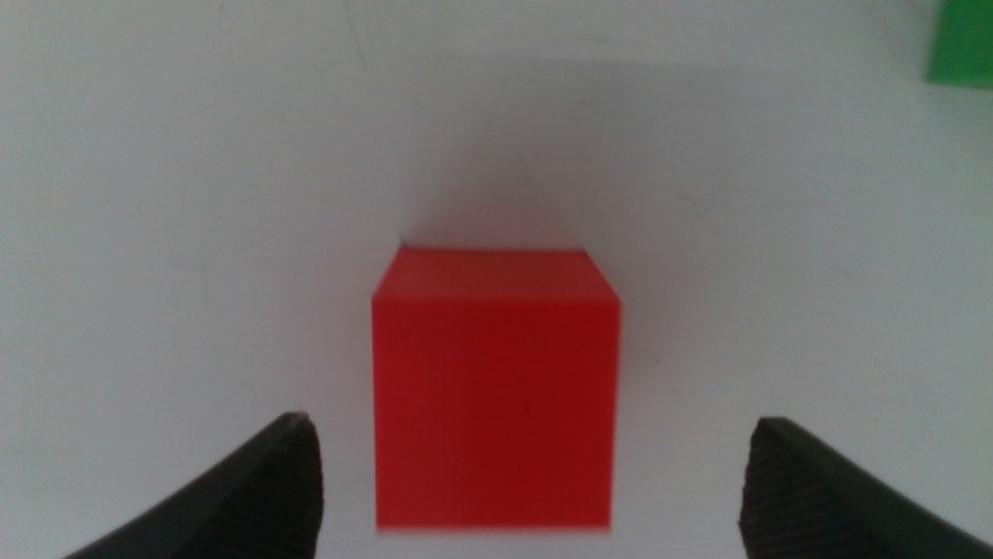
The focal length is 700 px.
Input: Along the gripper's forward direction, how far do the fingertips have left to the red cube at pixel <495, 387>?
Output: 2.9 cm forward.
